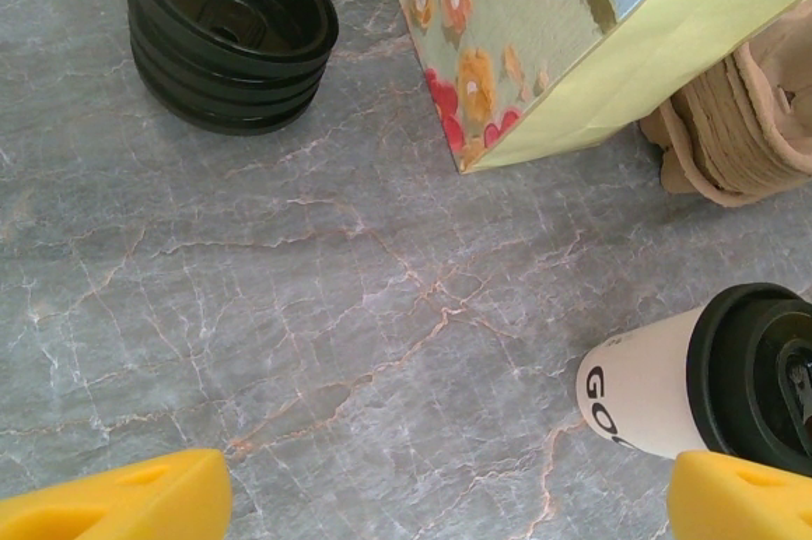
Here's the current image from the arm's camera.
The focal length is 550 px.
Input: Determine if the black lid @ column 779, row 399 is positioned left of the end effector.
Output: no
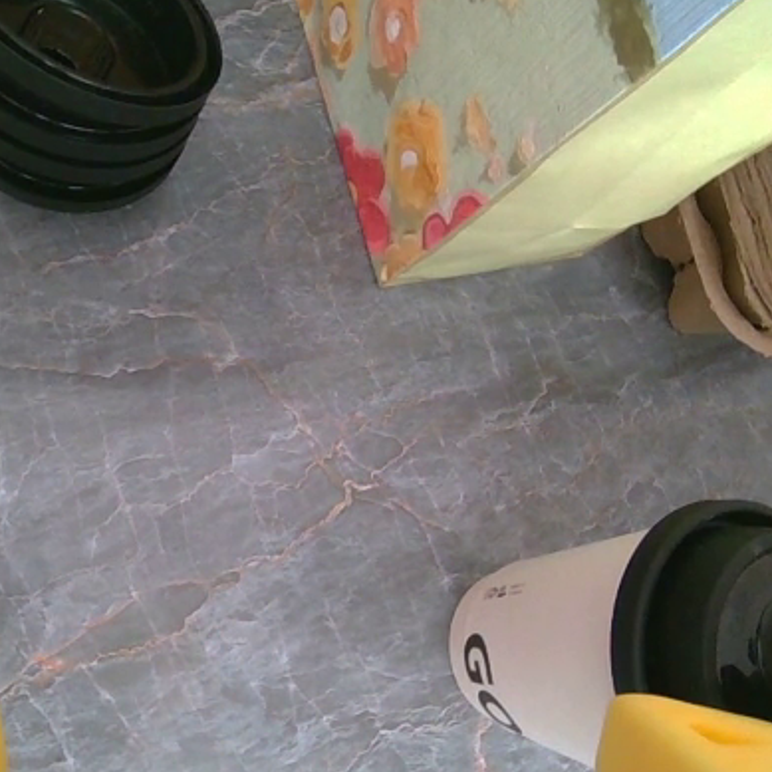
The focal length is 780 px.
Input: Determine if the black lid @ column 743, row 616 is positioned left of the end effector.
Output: no
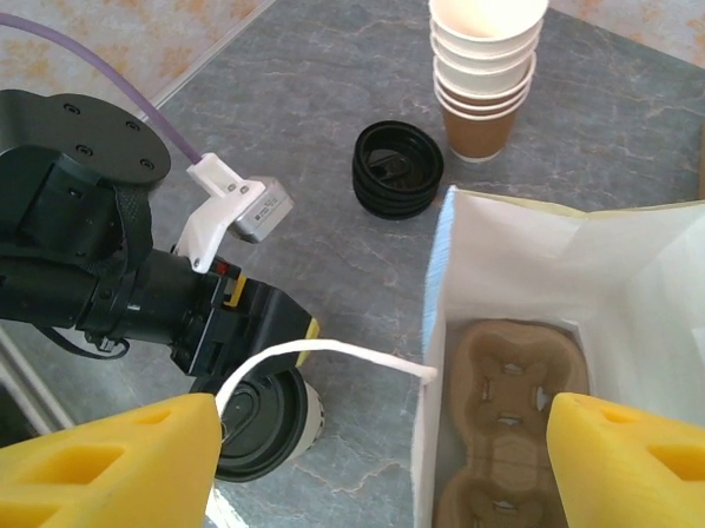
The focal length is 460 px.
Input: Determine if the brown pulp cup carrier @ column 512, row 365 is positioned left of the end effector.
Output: no
